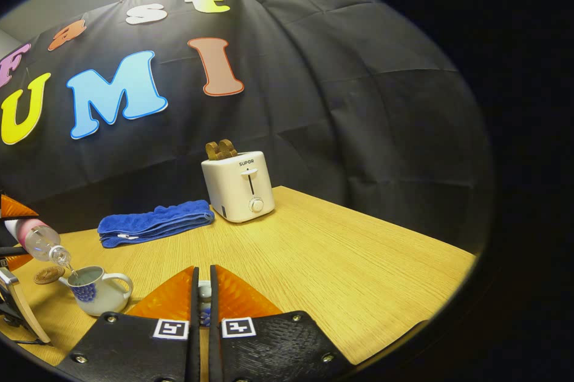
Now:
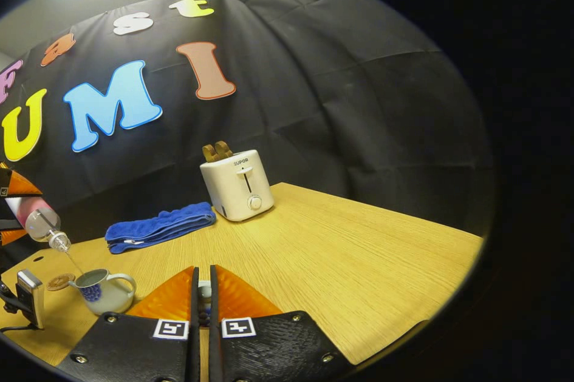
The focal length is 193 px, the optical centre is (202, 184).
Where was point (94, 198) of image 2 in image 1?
[89, 188]
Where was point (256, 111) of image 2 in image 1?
[262, 112]
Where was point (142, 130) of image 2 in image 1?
[144, 122]
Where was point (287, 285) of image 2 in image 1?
[290, 292]
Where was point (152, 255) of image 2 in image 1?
[147, 252]
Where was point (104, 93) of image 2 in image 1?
[109, 81]
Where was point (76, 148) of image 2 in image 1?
[74, 134]
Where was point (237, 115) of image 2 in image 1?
[243, 114]
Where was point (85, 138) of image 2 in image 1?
[85, 125]
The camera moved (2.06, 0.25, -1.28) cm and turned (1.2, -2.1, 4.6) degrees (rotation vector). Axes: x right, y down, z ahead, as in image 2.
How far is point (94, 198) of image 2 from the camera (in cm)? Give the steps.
In image 1: (89, 188)
Lens distortion: too large to triangulate
Depth ≈ 65.1 cm
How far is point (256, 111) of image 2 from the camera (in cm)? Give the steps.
In image 1: (262, 112)
Lens distortion: too large to triangulate
Depth ≈ 69.5 cm
